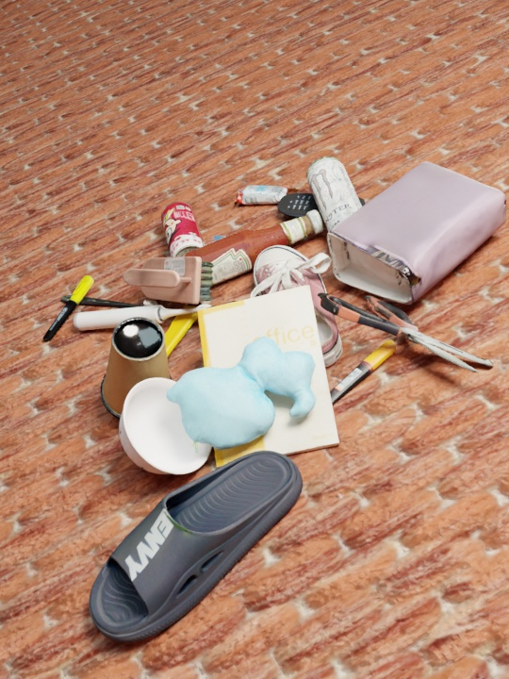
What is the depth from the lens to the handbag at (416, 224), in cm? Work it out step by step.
Opposite edges: (348, 285), (473, 179)
Actual span across the line of sight ≈ 21.6 cm
Span in pixels = sqrt((473 - 348)^2 + (285 - 179)^2) = 164 px
Focal length ≈ 860 px
Distance from the camera = focal length * actual span / span in pixels = 860 * 21.6 / 164 = 113.3 cm
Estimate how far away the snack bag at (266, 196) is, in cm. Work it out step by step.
Opposite edges: (236, 193), (297, 191)
Actual span across the line of sight ≈ 9.6 cm
Span in pixels = sqrt((297 - 236)^2 + (193 - 191)^2) = 61 px
Distance from the camera = focal length * actual span / span in pixels = 860 * 9.6 / 61 = 135.3 cm
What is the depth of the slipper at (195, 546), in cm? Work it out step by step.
Opposite edges: (276, 453), (100, 632)
Actual span across the line of sight ≈ 25.9 cm
Span in pixels = sqrt((276 - 100)^2 + (632 - 453)^2) = 251 px
Distance from the camera = focal length * actual span / span in pixels = 860 * 25.9 / 251 = 88.7 cm
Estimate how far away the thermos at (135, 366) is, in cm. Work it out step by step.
Opposite edges: (139, 317), (116, 417)
Actual span across the line of sight ≈ 12.4 cm
Span in pixels = sqrt((139 - 116)^2 + (417 - 317)^2) = 103 px
Distance from the camera = focal length * actual span / span in pixels = 860 * 12.4 / 103 = 103.5 cm
